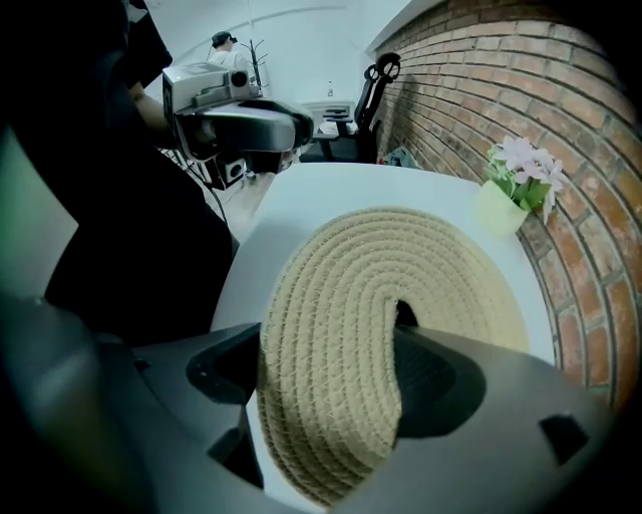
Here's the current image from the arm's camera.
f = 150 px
Now determine: point [330, 194] or point [270, 319], which is farther from the camera? Tell me briefly.
Answer: Of point [330, 194] and point [270, 319], the one with the larger depth is point [330, 194].
Estimate the camera's range to point [458, 191]. Tell me briefly.
Answer: The range from the camera to point [458, 191] is 291 mm.
Along the viewing direction, how far away is point [375, 327]? Tell me briefly.
Answer: From the lens, point [375, 327] is about 75 mm away.
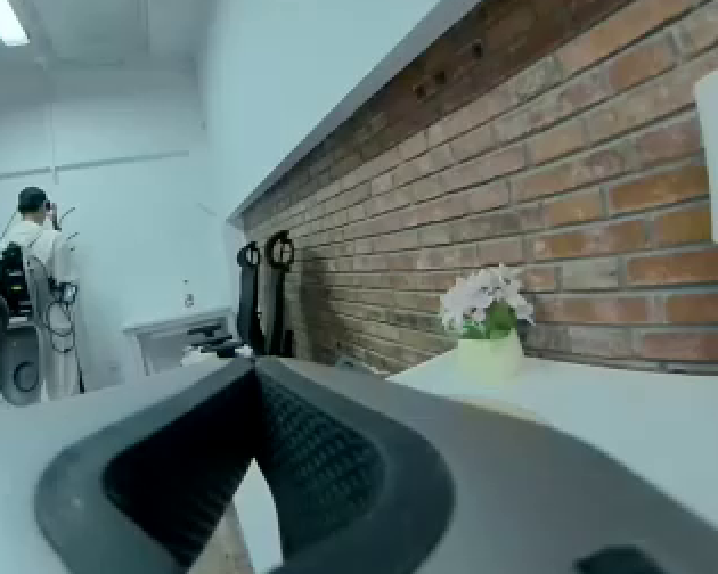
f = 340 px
Now determine: point [153, 299] or point [450, 231], which is farther from the camera? Tell me briefly.
Answer: Of point [153, 299] and point [450, 231], the one with the larger depth is point [153, 299].
Estimate the camera's range to point [144, 363]. Tell me briefly.
Answer: The range from the camera to point [144, 363] is 2308 mm.
Along the viewing direction, how far away is point [559, 190]? Tell me briefly.
Answer: From the lens, point [559, 190] is about 600 mm away.
